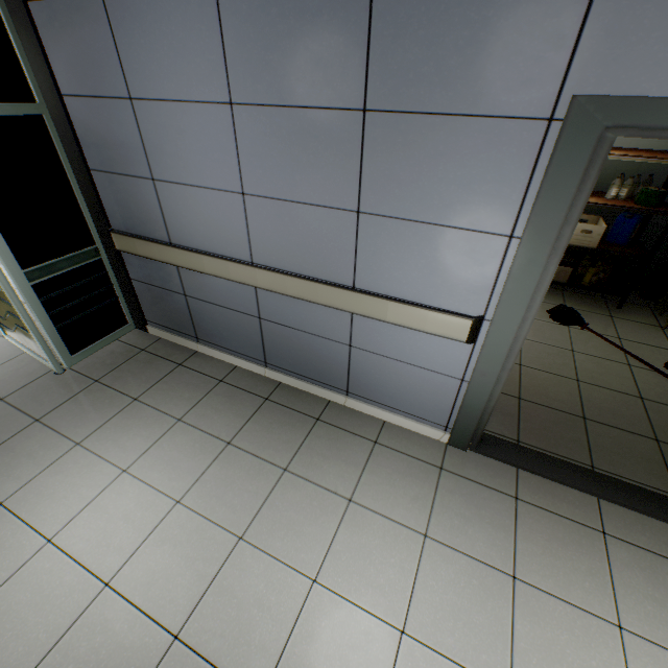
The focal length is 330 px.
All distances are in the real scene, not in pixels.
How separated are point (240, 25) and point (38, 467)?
304 centimetres

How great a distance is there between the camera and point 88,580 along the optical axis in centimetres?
182

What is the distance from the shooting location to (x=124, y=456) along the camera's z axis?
2.43 m

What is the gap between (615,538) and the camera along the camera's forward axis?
6.74ft

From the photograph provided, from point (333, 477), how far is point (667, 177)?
16.8ft

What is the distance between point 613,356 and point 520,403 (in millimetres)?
1444

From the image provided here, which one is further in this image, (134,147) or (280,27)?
(134,147)

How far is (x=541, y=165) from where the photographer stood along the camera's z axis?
4.78 feet

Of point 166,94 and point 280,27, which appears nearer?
point 280,27

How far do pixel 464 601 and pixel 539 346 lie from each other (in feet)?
8.86

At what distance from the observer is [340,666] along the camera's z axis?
1573 millimetres

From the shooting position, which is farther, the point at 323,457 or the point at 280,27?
the point at 323,457

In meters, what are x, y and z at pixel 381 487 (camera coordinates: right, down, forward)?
(0.32, 1.05, 2.28)

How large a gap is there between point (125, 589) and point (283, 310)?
190 centimetres

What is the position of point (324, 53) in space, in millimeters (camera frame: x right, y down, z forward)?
(-47, -1328, 1583)

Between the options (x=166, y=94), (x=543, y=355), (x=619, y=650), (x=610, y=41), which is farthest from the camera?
(x=543, y=355)

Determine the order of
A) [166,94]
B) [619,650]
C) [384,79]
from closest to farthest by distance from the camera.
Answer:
1. [384,79]
2. [619,650]
3. [166,94]

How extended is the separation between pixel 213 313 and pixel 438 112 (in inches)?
91.0

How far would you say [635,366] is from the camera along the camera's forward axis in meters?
3.36

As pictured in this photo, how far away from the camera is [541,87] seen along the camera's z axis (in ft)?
4.35

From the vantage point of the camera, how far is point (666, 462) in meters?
2.49

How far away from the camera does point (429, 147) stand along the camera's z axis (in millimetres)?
1602

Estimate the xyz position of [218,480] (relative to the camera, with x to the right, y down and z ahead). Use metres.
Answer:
(-0.79, 1.01, 2.30)
